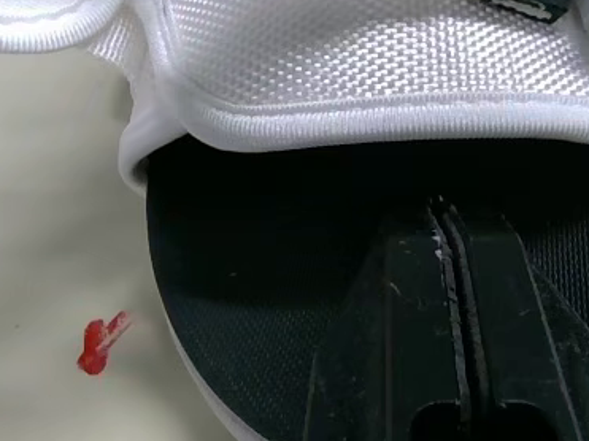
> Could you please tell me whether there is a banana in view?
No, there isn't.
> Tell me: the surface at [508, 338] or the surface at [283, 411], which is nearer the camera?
surface at [508, 338]
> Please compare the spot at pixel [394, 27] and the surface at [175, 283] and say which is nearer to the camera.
spot at pixel [394, 27]
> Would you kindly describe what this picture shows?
A close-up shows a white woven fabric item with corded edging and a dark textured area beneath it, resting on a pale surface with a small red mark, while a dark, scuffed gripper reaches in from the bottom.
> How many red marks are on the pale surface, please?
There is one red mark on the pale surface.
